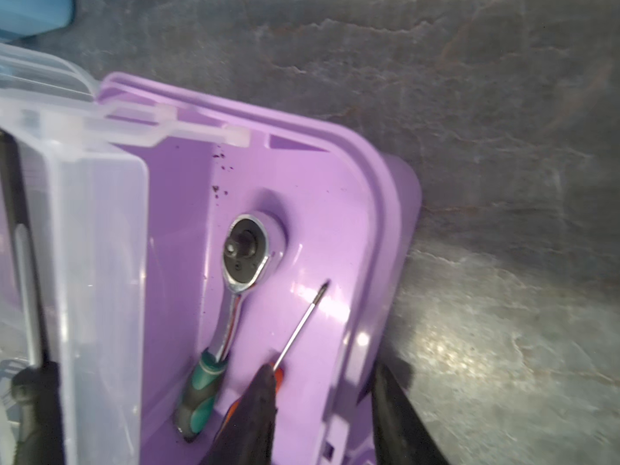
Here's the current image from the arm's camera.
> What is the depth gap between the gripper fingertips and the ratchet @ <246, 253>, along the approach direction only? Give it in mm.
63
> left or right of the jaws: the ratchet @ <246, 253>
left
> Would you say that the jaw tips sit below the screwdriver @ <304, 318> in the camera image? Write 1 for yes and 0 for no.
1
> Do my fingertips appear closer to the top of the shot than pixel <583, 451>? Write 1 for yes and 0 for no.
1
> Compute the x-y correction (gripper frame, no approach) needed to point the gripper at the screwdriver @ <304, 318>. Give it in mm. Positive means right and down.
-9, 33
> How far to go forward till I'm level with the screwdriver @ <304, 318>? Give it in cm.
6.1
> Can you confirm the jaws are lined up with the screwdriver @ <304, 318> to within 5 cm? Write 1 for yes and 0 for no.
1
